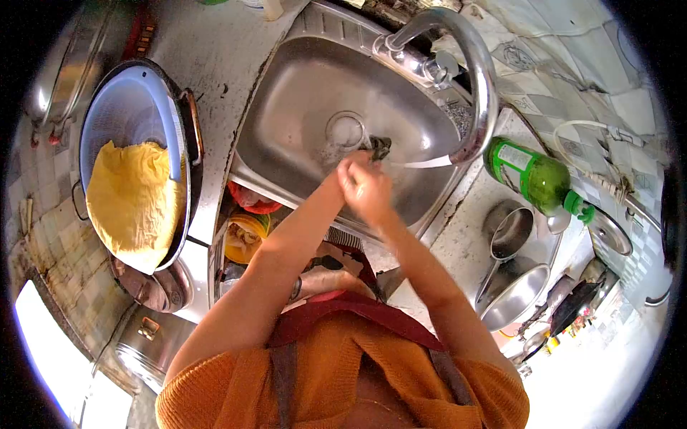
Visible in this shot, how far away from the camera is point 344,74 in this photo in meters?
0.44

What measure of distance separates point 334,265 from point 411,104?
1.511ft

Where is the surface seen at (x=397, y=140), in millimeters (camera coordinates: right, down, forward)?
(148, -204, 541)

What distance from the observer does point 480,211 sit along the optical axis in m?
0.45

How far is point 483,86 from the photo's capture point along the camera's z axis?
0.12 metres

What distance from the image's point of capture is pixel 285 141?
53.5cm

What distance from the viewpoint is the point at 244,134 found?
19.85 inches

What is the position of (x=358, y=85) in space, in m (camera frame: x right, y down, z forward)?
(0.043, -0.320, 0.462)

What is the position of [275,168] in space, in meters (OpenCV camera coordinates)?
(-0.177, -0.134, 0.571)

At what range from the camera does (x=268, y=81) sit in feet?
1.38

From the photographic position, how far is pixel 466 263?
20.86 inches

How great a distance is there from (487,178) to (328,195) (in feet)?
1.17

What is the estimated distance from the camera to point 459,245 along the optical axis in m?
0.49

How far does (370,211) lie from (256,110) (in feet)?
1.23

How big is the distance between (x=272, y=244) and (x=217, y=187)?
0.19 meters

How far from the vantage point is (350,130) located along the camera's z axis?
53.7cm

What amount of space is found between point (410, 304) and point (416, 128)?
1.592 feet
